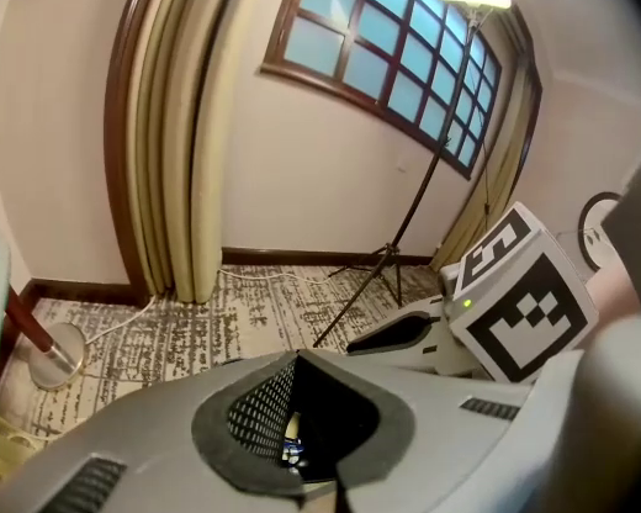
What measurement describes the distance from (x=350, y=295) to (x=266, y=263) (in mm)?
522

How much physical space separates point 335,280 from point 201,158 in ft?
3.110

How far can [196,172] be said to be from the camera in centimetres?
41.6

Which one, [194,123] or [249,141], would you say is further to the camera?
[249,141]

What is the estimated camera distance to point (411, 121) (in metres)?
0.904

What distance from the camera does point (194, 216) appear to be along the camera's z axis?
18.95 inches

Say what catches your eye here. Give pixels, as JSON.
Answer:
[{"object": "multi-pane window", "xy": [398, 43]}]

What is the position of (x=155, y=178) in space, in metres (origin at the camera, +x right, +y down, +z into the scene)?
(-0.494, -0.246, 0.412)

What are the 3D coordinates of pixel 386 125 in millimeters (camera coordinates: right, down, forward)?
(362, -681, 847)

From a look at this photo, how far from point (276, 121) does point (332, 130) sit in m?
0.260

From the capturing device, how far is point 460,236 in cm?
163.4

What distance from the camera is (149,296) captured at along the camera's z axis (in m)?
0.577

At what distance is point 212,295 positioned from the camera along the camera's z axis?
0.735 metres

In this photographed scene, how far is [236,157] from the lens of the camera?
666mm

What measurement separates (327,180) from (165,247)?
78.8 centimetres

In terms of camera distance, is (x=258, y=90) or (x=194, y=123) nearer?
(x=194, y=123)

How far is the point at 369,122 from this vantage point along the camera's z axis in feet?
2.653

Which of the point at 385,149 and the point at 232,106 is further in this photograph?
the point at 385,149
